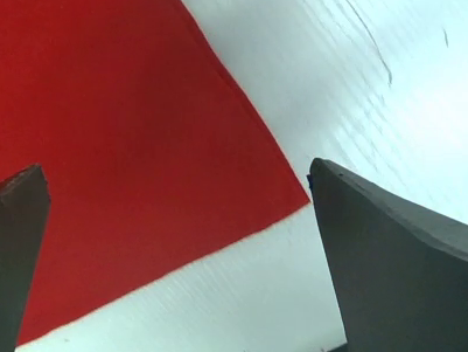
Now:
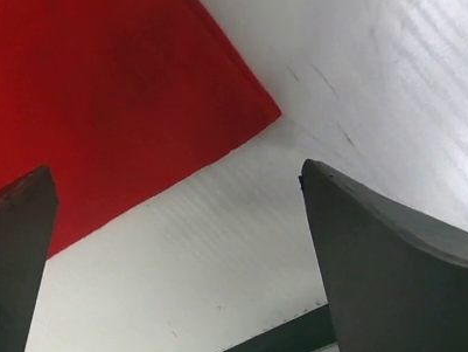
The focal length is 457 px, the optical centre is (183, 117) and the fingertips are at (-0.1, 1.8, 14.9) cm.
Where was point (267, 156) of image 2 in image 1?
[300, 234]
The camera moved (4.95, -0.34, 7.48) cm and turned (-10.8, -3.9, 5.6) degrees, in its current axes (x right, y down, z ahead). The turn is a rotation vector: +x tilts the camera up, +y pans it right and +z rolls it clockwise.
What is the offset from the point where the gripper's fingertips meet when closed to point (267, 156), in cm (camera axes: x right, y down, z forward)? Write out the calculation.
In image 1: (300, 234)
Lens distortion: small
Without the rotation = (300, 234) rotated by (10.8, 3.9, -5.6) degrees = (337, 134)
Disparity in x = 337 - 267 = 70 px
Pixels from centre = 337 - 183 = 154 px
Depth = (focal length * move right - pixels from centre * move ahead) / disparity = (457 * 4.95 - 154 * 7.48) / 70 = (2262.15 - 1151.92) / 70 = 1110.23 / 70 = 15.9 cm
Right of the camera = (x - centre x) * depth / focal length = (267 - 183) * 15.9 / 457 = 2.9 cm
Down from the camera = (y - centre y) * depth / focal length = (156 - 117) * 15.9 / 457 = 1.4 cm
Offset = (right, down, depth) - fingertips = (2.9, 1.4, 15.9) - (-0.1, 1.8, 14.9) = (3.0, -0.4, 1.0) cm
If I closed now, would that point be between the fingertips? maybe
